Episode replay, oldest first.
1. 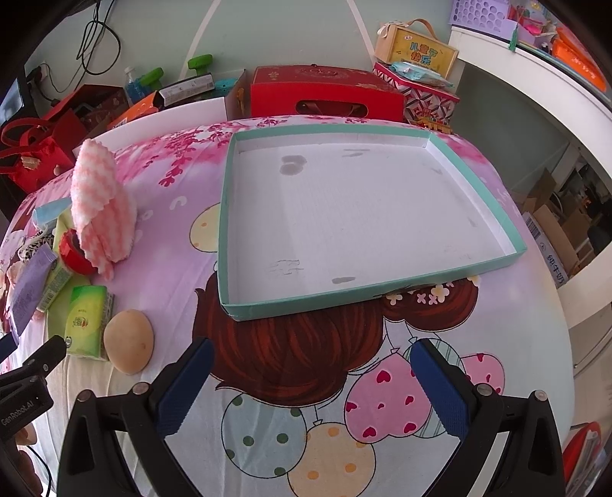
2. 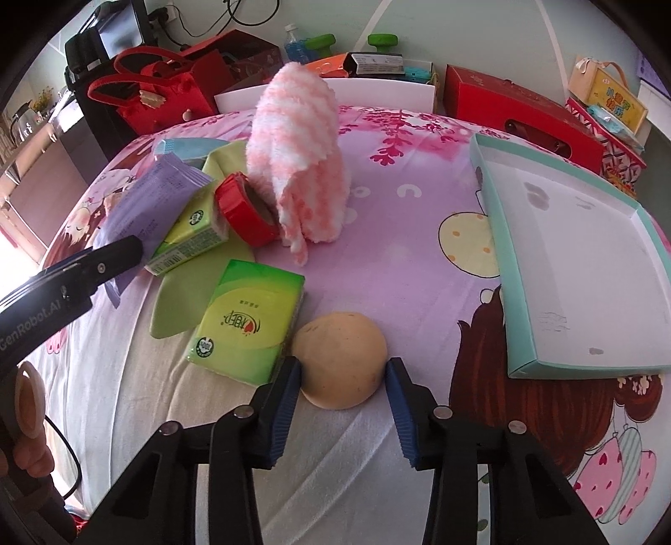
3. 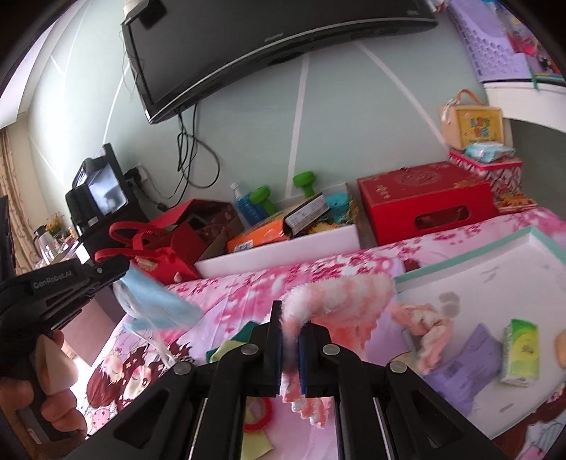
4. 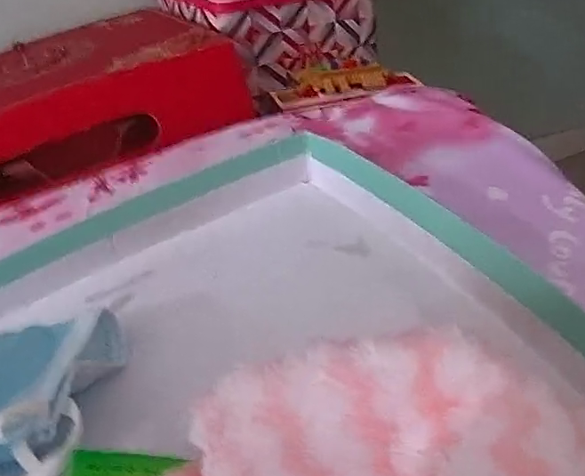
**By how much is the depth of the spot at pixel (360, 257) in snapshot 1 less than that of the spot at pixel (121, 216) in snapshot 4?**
7.6cm

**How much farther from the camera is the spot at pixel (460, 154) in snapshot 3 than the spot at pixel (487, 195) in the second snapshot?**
27.7cm

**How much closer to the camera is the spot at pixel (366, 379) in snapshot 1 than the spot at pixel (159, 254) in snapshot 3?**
36.7cm

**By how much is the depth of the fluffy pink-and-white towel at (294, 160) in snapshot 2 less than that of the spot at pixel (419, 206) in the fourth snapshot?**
13.7cm

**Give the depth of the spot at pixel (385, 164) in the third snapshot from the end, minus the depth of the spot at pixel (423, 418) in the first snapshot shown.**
9.3cm

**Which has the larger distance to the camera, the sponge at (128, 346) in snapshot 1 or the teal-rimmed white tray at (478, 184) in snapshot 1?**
the teal-rimmed white tray

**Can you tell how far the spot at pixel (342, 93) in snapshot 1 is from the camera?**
around 38.4cm

